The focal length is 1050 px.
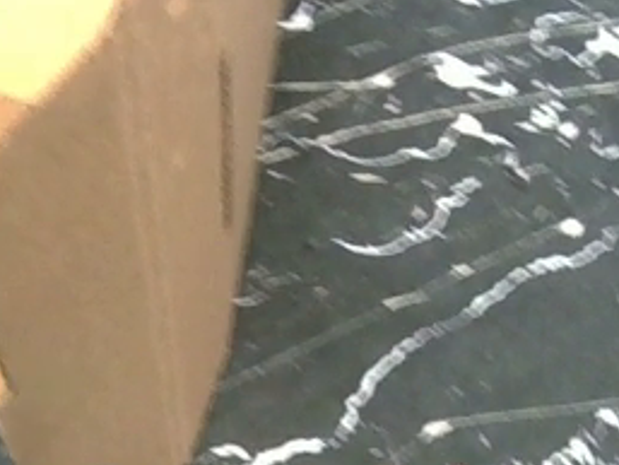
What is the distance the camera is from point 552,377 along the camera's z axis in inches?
9.23

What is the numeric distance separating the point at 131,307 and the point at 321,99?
14.6 centimetres

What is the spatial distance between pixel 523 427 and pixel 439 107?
93mm

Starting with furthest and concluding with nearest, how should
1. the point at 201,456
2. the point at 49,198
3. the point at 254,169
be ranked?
the point at 254,169, the point at 201,456, the point at 49,198

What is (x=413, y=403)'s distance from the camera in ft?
0.756

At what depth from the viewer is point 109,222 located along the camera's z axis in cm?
12.9

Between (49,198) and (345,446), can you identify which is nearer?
(49,198)

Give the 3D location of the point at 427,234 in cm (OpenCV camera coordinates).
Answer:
(2.9, 0.1, 25.7)

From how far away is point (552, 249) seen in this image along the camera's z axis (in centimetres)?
25.4

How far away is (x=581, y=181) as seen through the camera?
0.267m

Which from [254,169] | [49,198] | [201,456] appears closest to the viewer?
[49,198]

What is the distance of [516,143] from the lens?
273 mm

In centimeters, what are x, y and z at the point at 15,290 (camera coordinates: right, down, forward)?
(-3.2, 0.7, 11.5)

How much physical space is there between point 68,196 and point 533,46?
20.2 cm

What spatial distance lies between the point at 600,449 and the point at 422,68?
116 millimetres

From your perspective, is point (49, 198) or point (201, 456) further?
point (201, 456)

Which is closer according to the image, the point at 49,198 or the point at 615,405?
the point at 49,198

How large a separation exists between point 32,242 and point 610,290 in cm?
16.8

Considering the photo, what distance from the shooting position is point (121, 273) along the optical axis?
0.139m

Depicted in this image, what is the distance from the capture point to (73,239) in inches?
4.83

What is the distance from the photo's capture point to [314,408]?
23.0 centimetres

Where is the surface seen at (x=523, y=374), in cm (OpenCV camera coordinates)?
(4.9, 3.3, 23.5)
